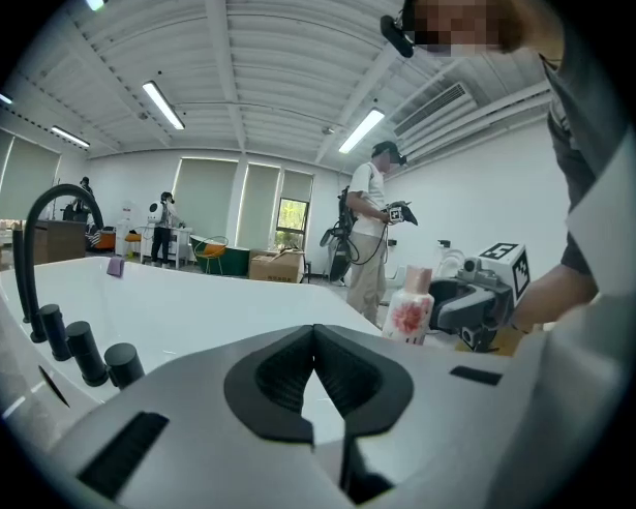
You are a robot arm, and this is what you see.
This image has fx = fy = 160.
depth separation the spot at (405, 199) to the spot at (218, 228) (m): 0.41
